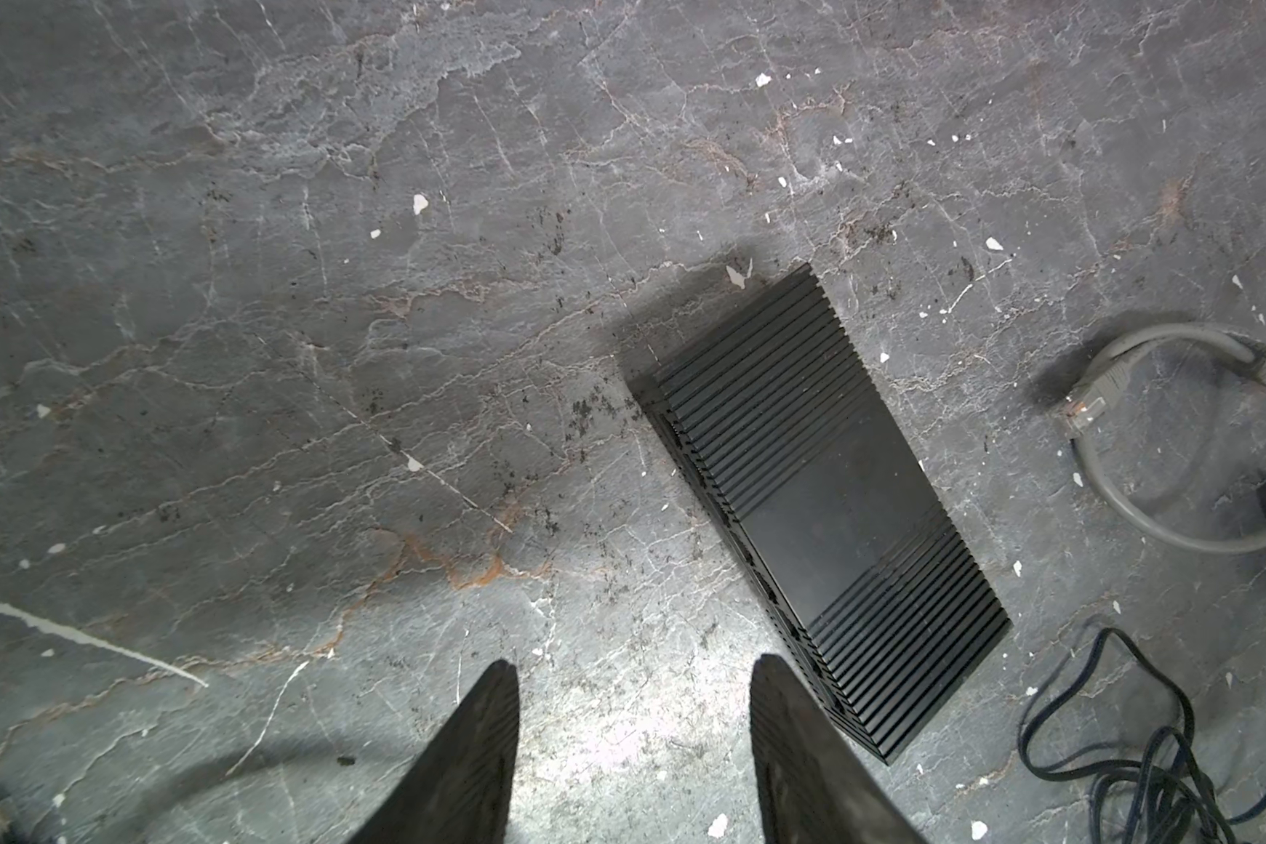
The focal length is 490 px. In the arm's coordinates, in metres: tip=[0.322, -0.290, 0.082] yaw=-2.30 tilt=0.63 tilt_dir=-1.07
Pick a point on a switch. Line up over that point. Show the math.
Switch: pixel (823, 513)
Going straight down, the gripper lands at: (580, 606)
Gap right in the picture ~ 0.074 m
Gap up in the picture ~ 0.028 m
Picture right, in the arm's axes = (cos(yaw), sin(yaw)) = (cos(-2.30), sin(-2.30)) = (-0.666, -0.746)
Picture up, in the arm's axes = (-sin(yaw), cos(yaw)) = (0.746, -0.666)
Move = gap right * picture right + gap up * picture up = 0.074 * (-0.666, -0.746) + 0.028 * (0.746, -0.666) = (-0.028, -0.074) m
New position = tip + move = (0.322, -0.290) + (-0.028, -0.074) = (0.294, -0.364) m
Distance to move = sqrt((-0.028)**2 + (-0.074)**2) = 0.079 m
Lined up already (within 0.02 m)? 0.079 >= 0.02, so no
